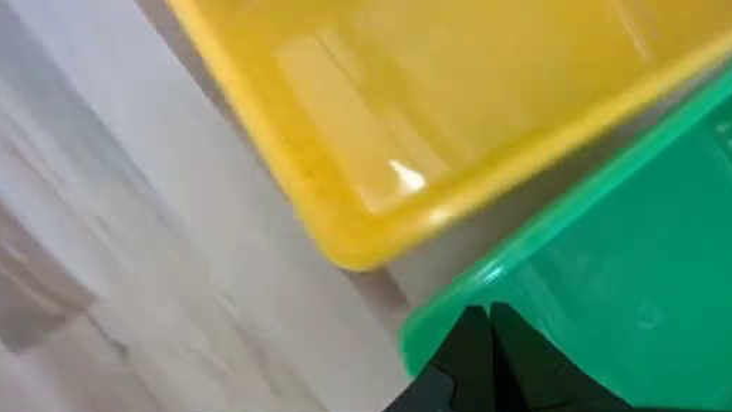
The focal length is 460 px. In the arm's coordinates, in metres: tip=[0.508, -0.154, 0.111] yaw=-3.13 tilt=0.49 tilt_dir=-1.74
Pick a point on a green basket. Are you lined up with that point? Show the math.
Green basket: at (684, 245)
Going straight down, the gripper lands at: (437, 312)
Error right in the picture: about 0.118 m
Error up in the picture: about 0.033 m
Picture right, in the arm's axes = (cos(yaw), sin(yaw)) = (cos(-3.13), sin(-3.13)) = (-1.000, -0.012)
Picture up, in the arm's axes = (-sin(yaw), cos(yaw)) = (0.012, -1.000)
Move = error right * picture right + error up * picture up = 0.118 * (-1.000, -0.012) + 0.033 * (0.012, -1.000) = (-0.118, -0.034) m
Goal = tip + move = (0.508, -0.154) + (-0.118, -0.034) = (0.390, -0.188) m
Length of the move = sqrt((-0.118)^2 + (-0.034)^2) = 0.123 m
Lined up (within 0.02 m)? 0.123 >= 0.02, so no
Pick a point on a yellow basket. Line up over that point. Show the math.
Yellow basket: at (444, 104)
Going straight down, the gripper lands at: (437, 312)
Error right in the picture: about 0.002 m
Error up in the picture: about 0.096 m
Picture right, in the arm's axes = (cos(yaw), sin(yaw)) = (cos(-3.13), sin(-3.13)) = (-1.000, -0.012)
Picture up, in the arm's axes = (-sin(yaw), cos(yaw)) = (0.012, -1.000)
Move = error right * picture right + error up * picture up = 0.002 * (-1.000, -0.012) + 0.096 * (0.012, -1.000) = (-0.001, -0.096) m
Goal = tip + move = (0.508, -0.154) + (-0.001, -0.096) = (0.507, -0.250) m
Length of the move = sqrt((-0.001)^2 + (-0.096)^2) = 0.096 m
Lined up to begin with (within 0.02 m)? 0.096 >= 0.02, so no
